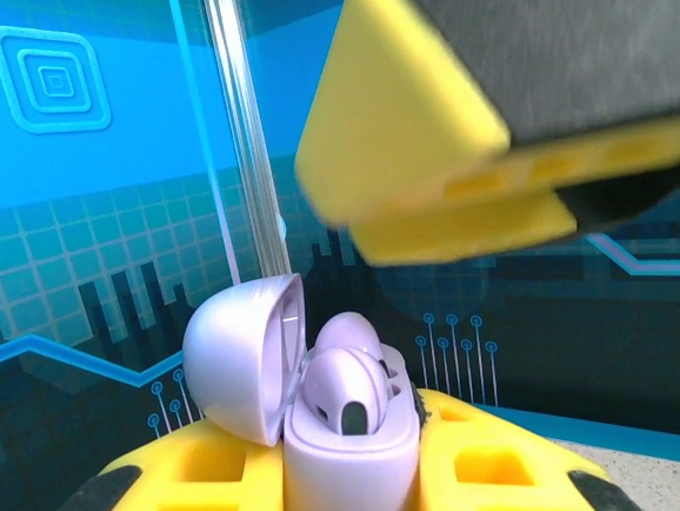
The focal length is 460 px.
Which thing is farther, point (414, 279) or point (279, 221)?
point (279, 221)

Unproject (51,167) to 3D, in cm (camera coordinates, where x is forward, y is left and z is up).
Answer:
(53.3, 33.7, 10.2)

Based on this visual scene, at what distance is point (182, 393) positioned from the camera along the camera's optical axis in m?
0.673

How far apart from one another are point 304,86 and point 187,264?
1.062 ft

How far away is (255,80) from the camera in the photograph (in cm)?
74.9

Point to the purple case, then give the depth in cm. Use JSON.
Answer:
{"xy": [348, 470], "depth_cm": 5.7}

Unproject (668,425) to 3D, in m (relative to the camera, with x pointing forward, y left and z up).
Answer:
(0.560, -0.409, -0.211)

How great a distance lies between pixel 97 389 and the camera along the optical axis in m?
0.570

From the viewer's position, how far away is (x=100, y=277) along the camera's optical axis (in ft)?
1.897

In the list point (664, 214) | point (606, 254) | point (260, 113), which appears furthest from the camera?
point (260, 113)

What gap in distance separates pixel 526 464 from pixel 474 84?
50 millimetres

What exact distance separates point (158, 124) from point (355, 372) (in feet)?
2.211

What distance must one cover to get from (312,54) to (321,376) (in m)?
0.694

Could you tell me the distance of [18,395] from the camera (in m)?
0.500

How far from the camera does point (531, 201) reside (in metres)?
0.127

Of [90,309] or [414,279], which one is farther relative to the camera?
[414,279]

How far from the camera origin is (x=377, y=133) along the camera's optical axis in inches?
2.65

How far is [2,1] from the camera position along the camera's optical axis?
1.631 ft
